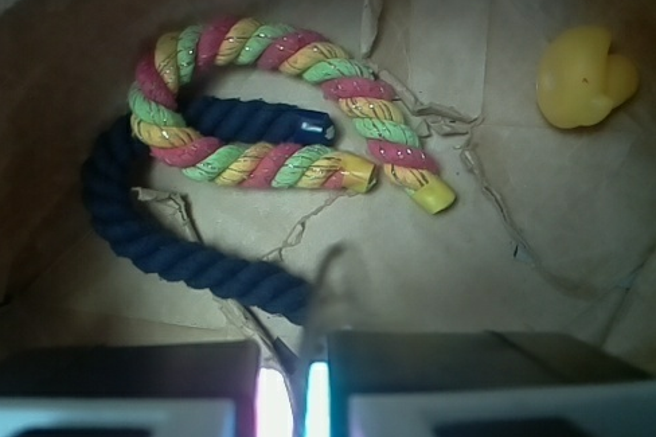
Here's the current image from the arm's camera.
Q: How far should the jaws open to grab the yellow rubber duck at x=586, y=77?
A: I'd put it at 31 mm.
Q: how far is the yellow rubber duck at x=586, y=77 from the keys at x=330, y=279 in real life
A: ~116 mm
